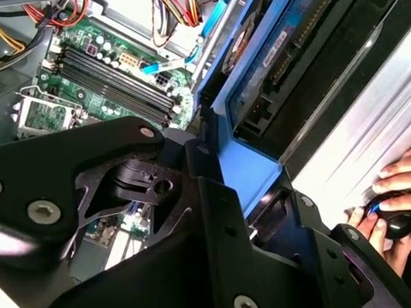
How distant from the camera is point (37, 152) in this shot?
80 mm

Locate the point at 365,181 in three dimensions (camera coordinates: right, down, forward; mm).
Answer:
(221, 39, 462)

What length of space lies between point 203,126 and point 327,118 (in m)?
0.13

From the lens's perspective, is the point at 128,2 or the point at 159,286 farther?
the point at 128,2

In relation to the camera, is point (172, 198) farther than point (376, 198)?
No

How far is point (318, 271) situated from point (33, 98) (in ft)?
1.24

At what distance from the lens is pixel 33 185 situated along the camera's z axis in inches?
2.78

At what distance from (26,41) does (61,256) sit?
1.260ft

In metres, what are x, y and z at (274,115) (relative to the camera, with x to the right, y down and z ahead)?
(0.027, -0.015, 0.133)

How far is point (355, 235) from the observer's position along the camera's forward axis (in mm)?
117

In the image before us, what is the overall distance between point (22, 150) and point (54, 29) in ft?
1.07

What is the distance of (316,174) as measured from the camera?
0.46 meters

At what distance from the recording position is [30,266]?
0.211 feet

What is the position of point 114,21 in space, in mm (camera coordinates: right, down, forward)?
(-98, -142, 369)

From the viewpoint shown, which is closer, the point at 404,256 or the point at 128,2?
the point at 128,2

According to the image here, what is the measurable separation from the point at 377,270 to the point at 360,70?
158 mm

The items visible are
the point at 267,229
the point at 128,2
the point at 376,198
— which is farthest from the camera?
the point at 376,198

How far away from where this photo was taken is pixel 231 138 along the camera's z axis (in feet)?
0.44

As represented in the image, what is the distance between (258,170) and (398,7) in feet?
0.51

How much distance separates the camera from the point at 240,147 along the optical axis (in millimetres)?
131

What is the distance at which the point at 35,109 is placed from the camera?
1.330 feet

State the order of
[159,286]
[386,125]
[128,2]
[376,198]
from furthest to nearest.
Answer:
[376,198]
[386,125]
[128,2]
[159,286]

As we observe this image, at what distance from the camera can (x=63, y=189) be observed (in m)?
0.07
